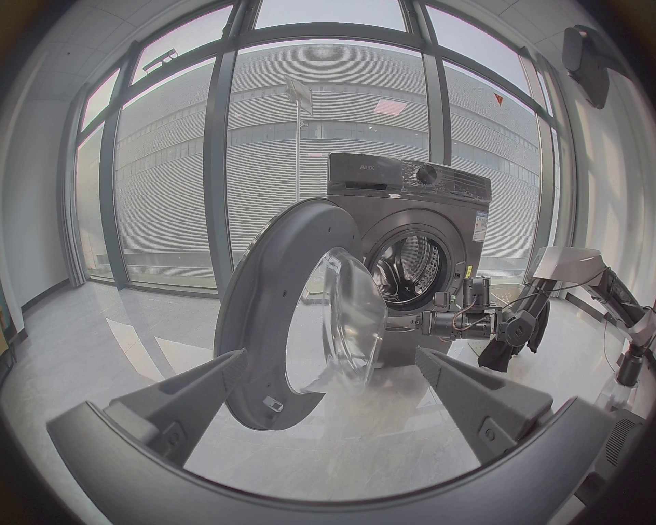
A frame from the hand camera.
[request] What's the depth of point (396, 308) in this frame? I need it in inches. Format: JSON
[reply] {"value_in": 24.9}
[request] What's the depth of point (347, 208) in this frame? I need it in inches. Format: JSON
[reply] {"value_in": 19.5}
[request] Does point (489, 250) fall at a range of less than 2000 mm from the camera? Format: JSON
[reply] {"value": true}
